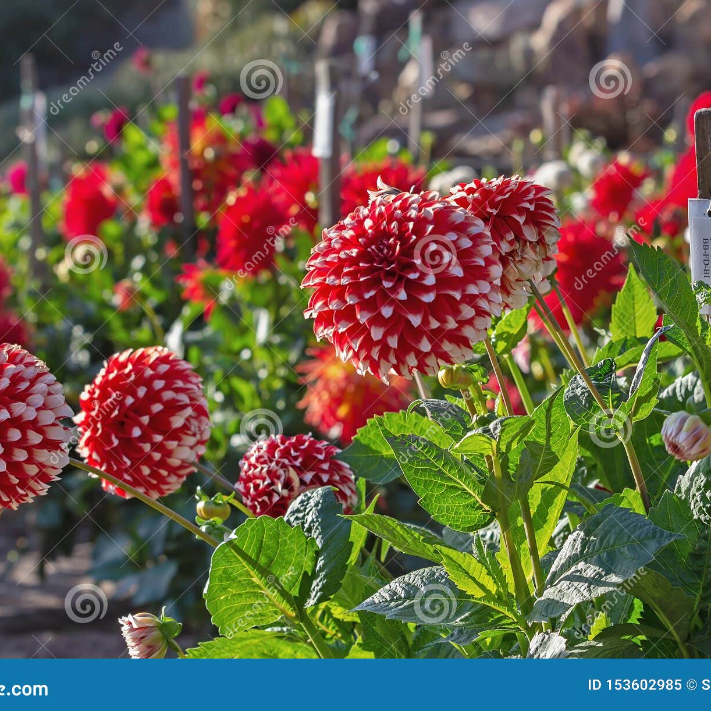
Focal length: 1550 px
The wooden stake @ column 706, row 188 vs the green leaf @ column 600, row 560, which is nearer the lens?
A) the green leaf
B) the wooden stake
A) the green leaf
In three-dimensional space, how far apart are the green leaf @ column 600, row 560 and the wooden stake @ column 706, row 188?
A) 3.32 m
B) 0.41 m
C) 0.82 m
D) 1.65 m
B) 0.41 m
